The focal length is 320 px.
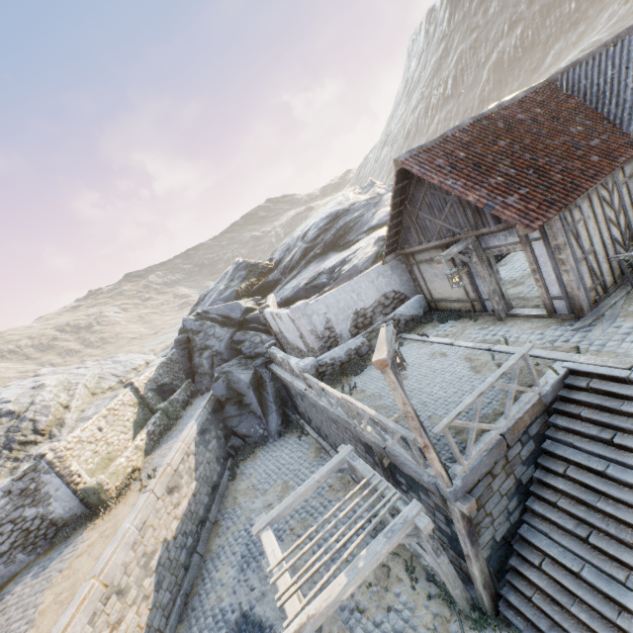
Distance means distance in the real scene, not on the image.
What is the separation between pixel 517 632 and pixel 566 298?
7510mm

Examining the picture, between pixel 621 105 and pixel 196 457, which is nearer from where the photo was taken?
pixel 621 105

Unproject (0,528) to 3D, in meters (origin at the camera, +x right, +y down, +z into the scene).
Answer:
(-11.52, 7.73, 11.54)

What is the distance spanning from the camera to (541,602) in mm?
6039

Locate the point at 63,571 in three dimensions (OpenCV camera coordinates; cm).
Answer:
(-810, 816, 1014)

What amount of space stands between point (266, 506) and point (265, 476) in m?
1.96

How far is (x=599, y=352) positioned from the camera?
7070 mm

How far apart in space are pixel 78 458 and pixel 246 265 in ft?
60.7

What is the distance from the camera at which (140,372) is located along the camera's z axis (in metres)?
24.3

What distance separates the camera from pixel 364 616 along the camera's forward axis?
25.6 ft

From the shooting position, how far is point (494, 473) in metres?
6.46

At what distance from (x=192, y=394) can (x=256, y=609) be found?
14046 mm

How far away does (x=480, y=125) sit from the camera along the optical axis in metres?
10.2

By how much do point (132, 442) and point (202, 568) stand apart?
7.44 metres

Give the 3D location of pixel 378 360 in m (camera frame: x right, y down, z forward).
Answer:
(1.04, 0.74, 5.33)

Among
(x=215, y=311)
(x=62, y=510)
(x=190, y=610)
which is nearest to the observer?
(x=190, y=610)

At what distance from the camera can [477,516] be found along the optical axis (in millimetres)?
6316

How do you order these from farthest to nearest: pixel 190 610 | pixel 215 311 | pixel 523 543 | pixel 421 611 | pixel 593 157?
1. pixel 215 311
2. pixel 190 610
3. pixel 593 157
4. pixel 421 611
5. pixel 523 543

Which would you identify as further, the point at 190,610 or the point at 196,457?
the point at 196,457

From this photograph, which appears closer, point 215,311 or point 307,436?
point 307,436

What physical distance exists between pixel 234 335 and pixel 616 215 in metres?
18.2

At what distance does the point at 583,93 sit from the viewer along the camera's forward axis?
416 inches

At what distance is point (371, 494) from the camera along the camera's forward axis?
8.95 metres
